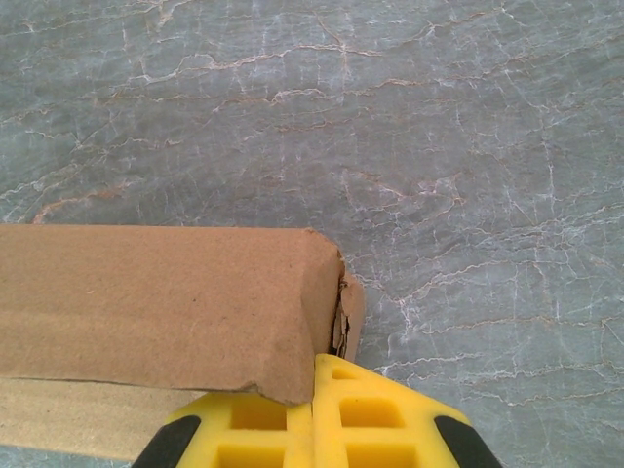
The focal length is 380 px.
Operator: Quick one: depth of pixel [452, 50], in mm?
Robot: Roughly 284 millimetres.
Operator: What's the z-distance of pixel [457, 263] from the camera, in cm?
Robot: Roughly 25.0 centimetres.
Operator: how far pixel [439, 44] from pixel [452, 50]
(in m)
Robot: Roughly 0.011 metres.
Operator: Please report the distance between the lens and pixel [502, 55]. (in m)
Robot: Roughly 0.277 metres.
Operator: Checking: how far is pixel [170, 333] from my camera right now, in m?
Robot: Roughly 0.074 metres.
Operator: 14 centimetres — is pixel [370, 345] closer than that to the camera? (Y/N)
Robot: N.
